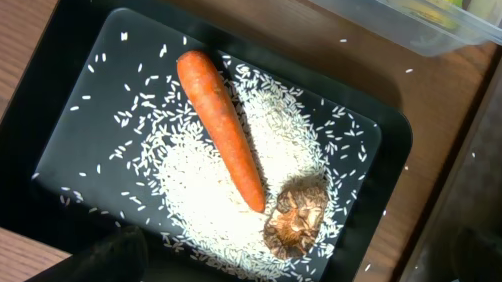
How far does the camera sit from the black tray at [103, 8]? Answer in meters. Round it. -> The black tray at [103, 8] sits about 0.25m away.
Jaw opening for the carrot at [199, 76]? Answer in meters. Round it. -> Approximately 0.02m.
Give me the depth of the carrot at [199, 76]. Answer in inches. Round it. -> I'd estimate 9in.
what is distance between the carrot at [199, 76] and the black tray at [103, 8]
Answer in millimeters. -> roughly 100mm
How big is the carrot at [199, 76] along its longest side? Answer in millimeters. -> It comes to about 133mm.
